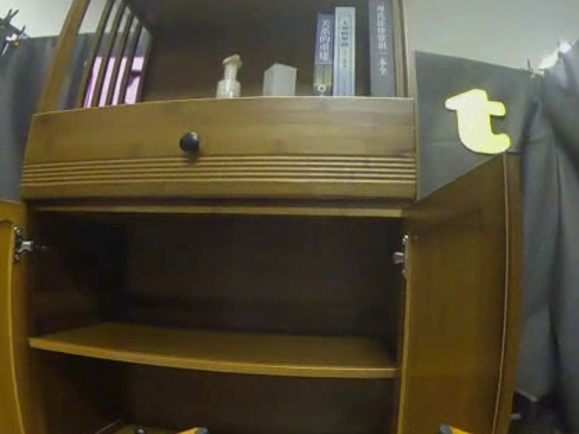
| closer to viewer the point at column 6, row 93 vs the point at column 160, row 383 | the point at column 160, row 383 |
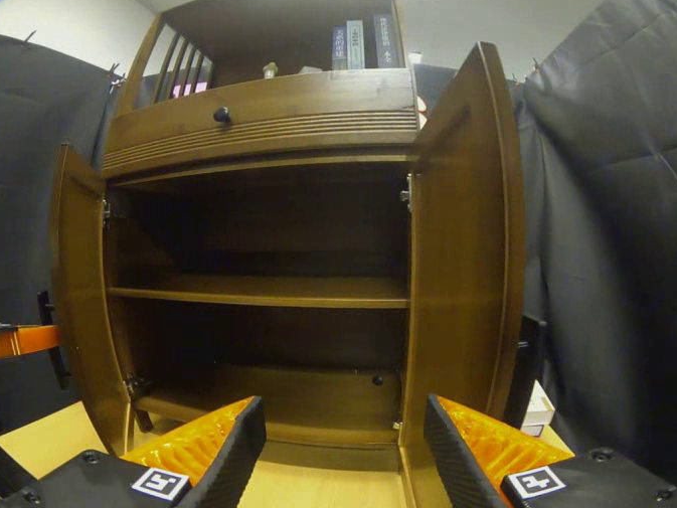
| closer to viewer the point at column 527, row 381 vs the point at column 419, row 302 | the point at column 527, row 381 |
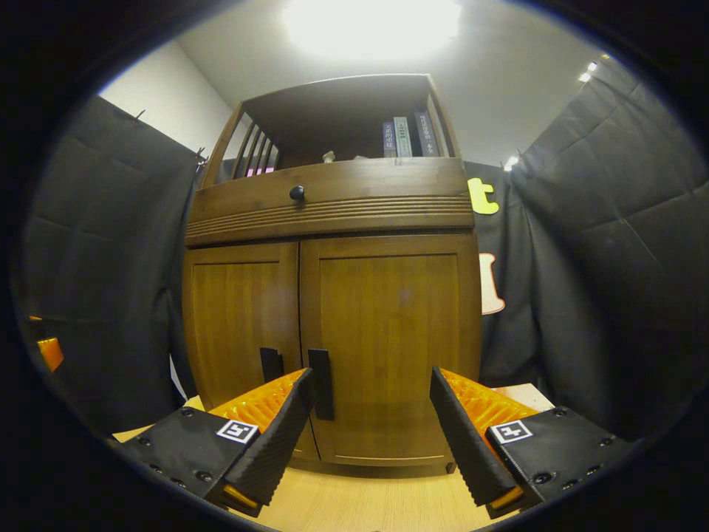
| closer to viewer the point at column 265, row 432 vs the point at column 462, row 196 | the point at column 265, row 432 |
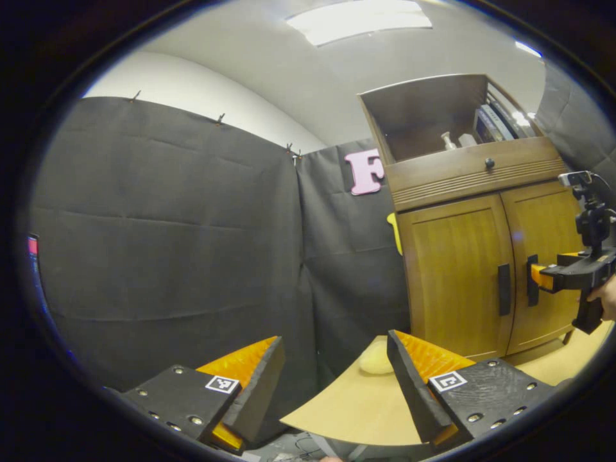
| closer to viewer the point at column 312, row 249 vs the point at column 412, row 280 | the point at column 412, row 280 |
